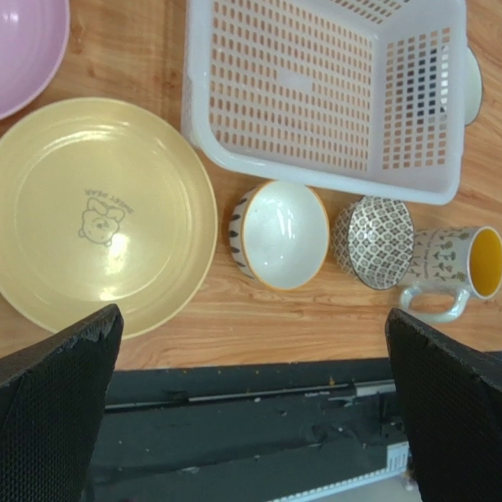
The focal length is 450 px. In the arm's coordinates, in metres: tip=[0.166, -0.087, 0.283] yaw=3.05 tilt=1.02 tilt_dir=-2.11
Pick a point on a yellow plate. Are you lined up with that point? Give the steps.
Yellow plate: pixel (95, 213)
Going straight down, the gripper lands at: (63, 276)
Error right in the image: about 0.024 m
Error up in the image: about 0.053 m
Image right, in the arm's axes = (cos(yaw), sin(yaw)) = (cos(3.05), sin(3.05)) = (-0.996, 0.091)
Image up, in the arm's axes = (-sin(yaw), cos(yaw)) = (-0.091, -0.996)
Move = error right * image right + error up * image up = 0.024 * (-0.996, 0.091) + 0.053 * (-0.091, -0.996) = (-0.029, -0.051) m
Target = tip + move = (0.166, -0.087) + (-0.029, -0.051) = (0.137, -0.138) m
Distance to move = sqrt((-0.029)^2 + (-0.051)^2) = 0.059 m
Lined up (within 0.02 m)? 0.059 >= 0.02, so no
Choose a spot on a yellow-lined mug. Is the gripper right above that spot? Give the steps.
Yellow-lined mug: pixel (458, 262)
Going straight down, the gripper lands at: (63, 276)
Error right in the image: about 0.408 m
Error up in the image: about 0.013 m
Image right, in the arm's axes = (cos(yaw), sin(yaw)) = (cos(3.05), sin(3.05)) = (-0.996, 0.091)
Image up, in the arm's axes = (-sin(yaw), cos(yaw)) = (-0.091, -0.996)
Move = error right * image right + error up * image up = 0.408 * (-0.996, 0.091) + 0.013 * (-0.091, -0.996) = (-0.408, 0.024) m
Target = tip + move = (0.166, -0.087) + (-0.408, 0.024) = (-0.242, -0.063) m
Distance to move = sqrt((-0.408)^2 + 0.024^2) = 0.409 m
Lined up (within 0.02 m)? 0.409 >= 0.02, so no
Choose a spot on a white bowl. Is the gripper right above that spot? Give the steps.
White bowl: pixel (278, 218)
Going straight down, the gripper lands at: (63, 276)
Error right in the image: about 0.201 m
Error up in the image: about 0.058 m
Image right, in the arm's axes = (cos(yaw), sin(yaw)) = (cos(3.05), sin(3.05)) = (-0.996, 0.091)
Image up, in the arm's axes = (-sin(yaw), cos(yaw)) = (-0.091, -0.996)
Move = error right * image right + error up * image up = 0.201 * (-0.996, 0.091) + 0.058 * (-0.091, -0.996) = (-0.205, -0.039) m
Target = tip + move = (0.166, -0.087) + (-0.205, -0.039) = (-0.039, -0.126) m
Distance to move = sqrt((-0.205)^2 + (-0.039)^2) = 0.209 m
Lined up (within 0.02 m)? 0.209 >= 0.02, so no
